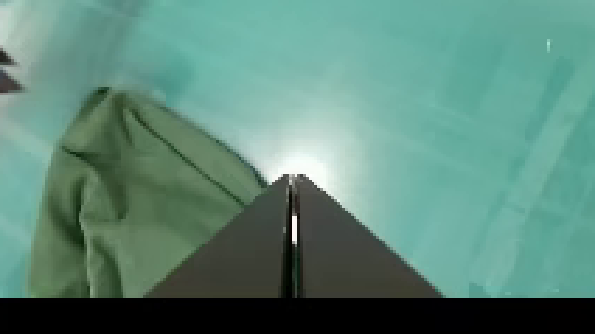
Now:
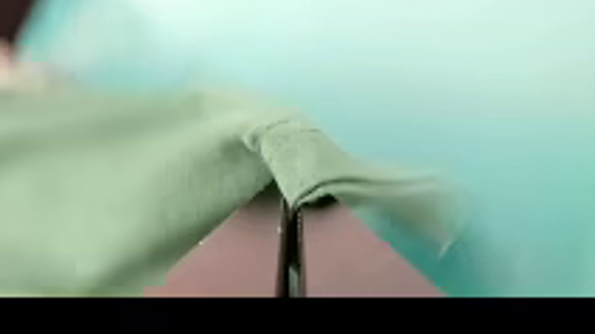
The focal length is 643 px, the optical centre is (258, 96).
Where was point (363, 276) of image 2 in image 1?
moved
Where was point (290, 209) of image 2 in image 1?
on the gripper
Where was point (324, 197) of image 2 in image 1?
on the gripper
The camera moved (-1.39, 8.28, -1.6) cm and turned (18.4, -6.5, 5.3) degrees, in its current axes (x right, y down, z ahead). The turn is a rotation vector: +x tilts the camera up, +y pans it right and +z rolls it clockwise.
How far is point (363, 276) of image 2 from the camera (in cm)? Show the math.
In image 1: it moved, so can't triangulate
Estimated depth ≈ 10.9 cm
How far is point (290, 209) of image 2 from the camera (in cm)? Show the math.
In image 1: it moves with the camera, so can't triangulate
Estimated depth ≈ 14.7 cm
